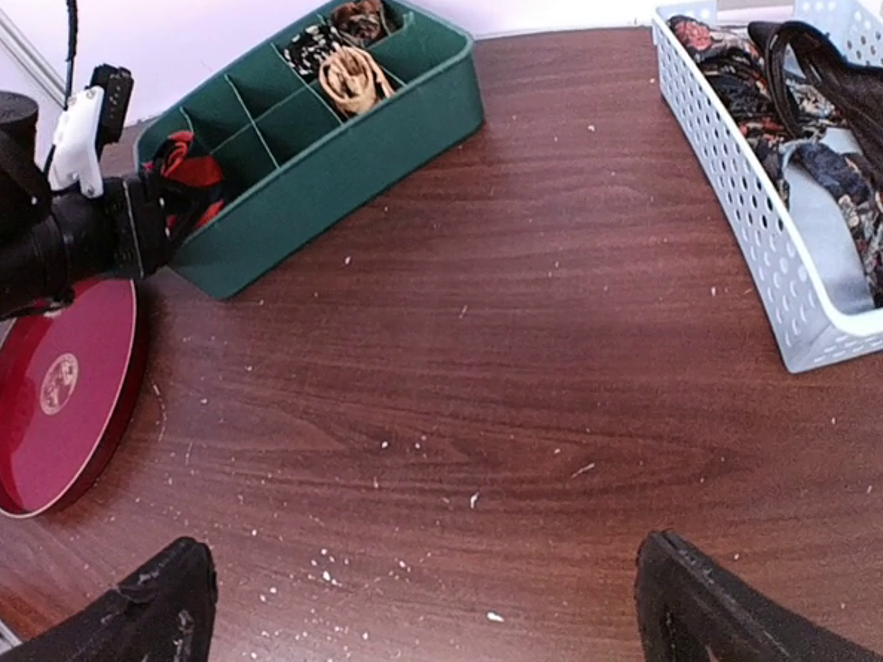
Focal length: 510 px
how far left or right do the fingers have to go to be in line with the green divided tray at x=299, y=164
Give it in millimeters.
left 86

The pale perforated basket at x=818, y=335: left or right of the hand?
right

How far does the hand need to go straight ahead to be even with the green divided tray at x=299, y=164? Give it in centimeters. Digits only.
29.3

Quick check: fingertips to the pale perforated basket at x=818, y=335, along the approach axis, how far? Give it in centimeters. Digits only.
10.9

